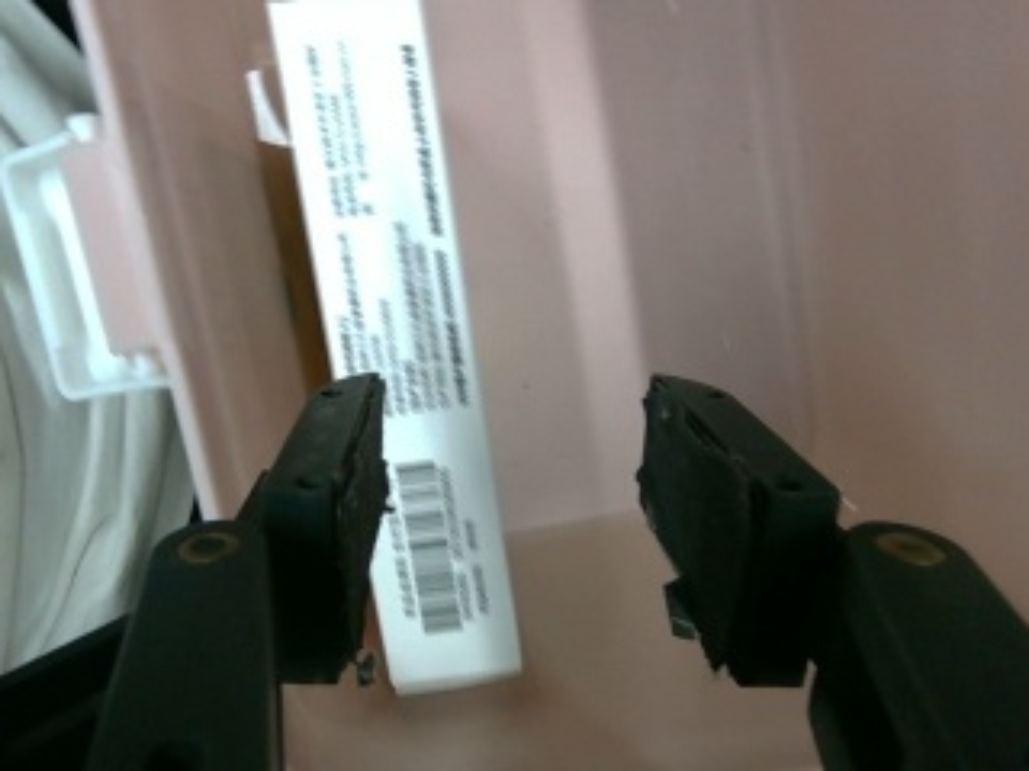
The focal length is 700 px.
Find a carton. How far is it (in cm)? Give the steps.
Location: (393, 242)
Edge pixels: (330, 351), (472, 325)
Apparent size = sqrt((472 - 330)**2 + (351 - 325)**2) = 144 px
Actual size ~ 2.8 cm
Distance = focal length * actual size / apparent size = 700 * 2.8 / 144 = 13.6 cm
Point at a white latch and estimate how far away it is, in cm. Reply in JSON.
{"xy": [69, 274], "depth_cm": 12.6}
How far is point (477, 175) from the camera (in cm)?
22.2
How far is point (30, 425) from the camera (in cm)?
25.3
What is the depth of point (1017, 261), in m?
0.13
